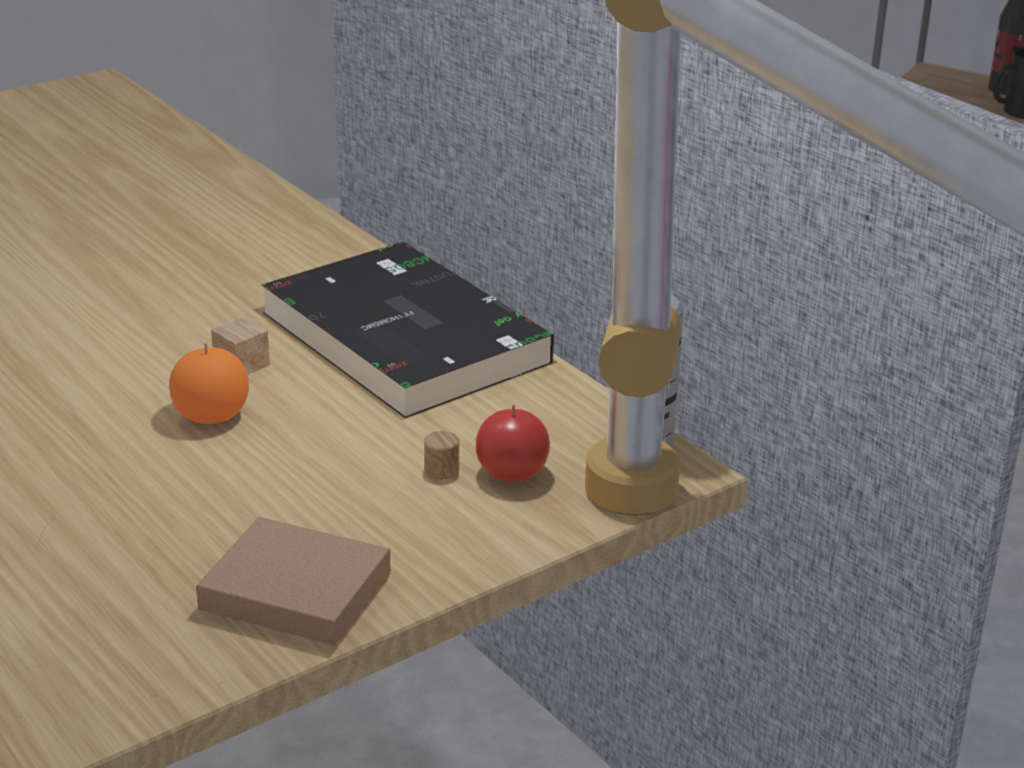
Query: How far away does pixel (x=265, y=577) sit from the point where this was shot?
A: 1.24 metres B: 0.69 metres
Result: A
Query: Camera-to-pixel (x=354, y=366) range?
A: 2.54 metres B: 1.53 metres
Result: B
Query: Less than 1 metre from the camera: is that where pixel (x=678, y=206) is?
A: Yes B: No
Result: B
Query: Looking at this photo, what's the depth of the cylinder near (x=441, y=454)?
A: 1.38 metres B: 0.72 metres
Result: A
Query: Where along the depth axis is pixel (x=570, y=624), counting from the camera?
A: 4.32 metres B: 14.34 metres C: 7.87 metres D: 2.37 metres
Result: D
